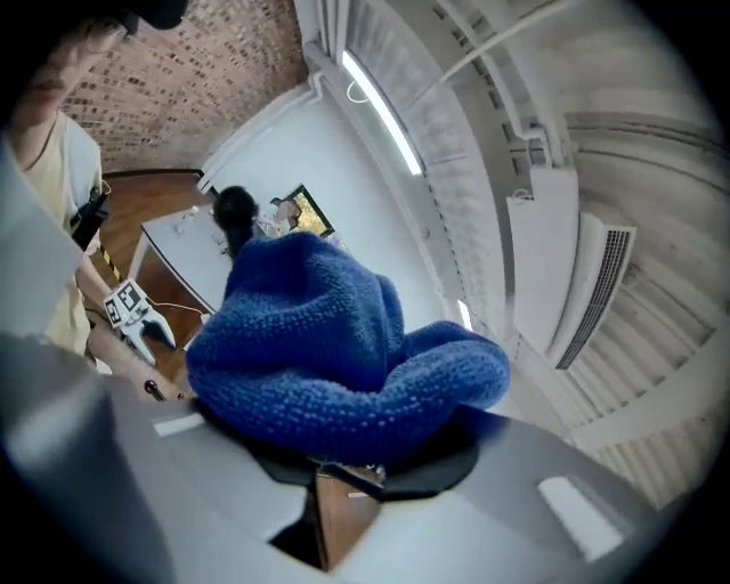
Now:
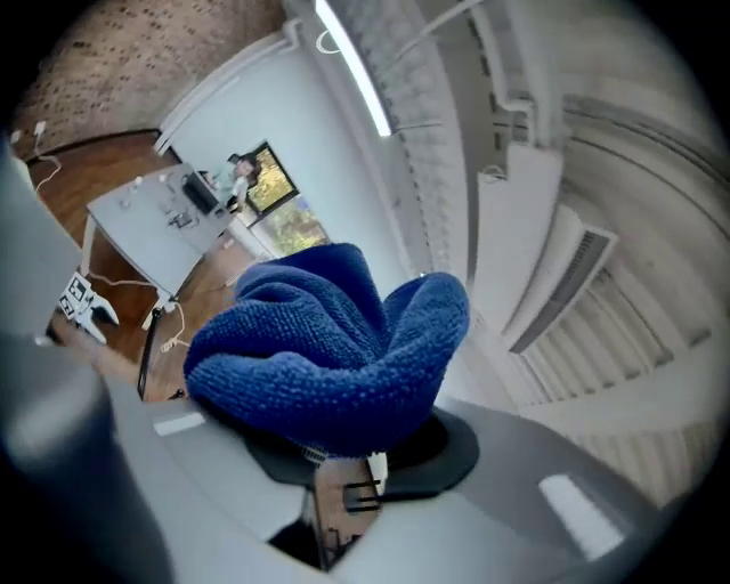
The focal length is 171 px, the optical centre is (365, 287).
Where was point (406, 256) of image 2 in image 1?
[440, 284]
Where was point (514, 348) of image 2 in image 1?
[560, 364]
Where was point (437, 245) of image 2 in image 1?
[469, 272]
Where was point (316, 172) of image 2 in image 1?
[349, 212]
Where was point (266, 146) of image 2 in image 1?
[301, 190]
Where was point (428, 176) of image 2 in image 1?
[454, 206]
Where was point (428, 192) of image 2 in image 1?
[455, 221]
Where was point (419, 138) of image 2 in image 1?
[441, 172]
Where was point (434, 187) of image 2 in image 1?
[461, 217]
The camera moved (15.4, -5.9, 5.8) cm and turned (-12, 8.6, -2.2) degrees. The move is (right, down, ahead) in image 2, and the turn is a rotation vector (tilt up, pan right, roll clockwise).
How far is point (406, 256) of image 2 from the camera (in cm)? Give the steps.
In image 1: (440, 284)
Lens distortion: small
With the camera's turn undone = (440, 284) rotated by (12, -8.6, 2.2) degrees = (413, 251)
Shift in x = 413 - 406 = 7 px, too small to triangulate
Depth by eye ≈ 284.0 cm
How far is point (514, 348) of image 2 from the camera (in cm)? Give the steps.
In image 1: (560, 364)
Lens distortion: too large to triangulate
Depth by eye ≈ 117.7 cm
